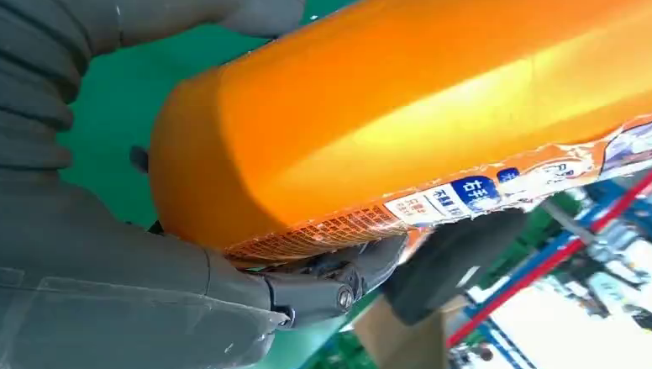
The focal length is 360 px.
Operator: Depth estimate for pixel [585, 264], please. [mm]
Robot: Close to 3701mm.
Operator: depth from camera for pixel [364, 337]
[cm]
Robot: Depth: 87.9cm.
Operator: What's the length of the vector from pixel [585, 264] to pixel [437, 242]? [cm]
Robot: About 405.5cm, straight-line.
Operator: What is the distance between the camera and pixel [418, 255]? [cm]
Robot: About 58.6cm from the camera.
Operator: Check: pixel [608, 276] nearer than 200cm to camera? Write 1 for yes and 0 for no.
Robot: 0
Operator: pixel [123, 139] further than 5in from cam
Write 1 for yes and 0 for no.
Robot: 1
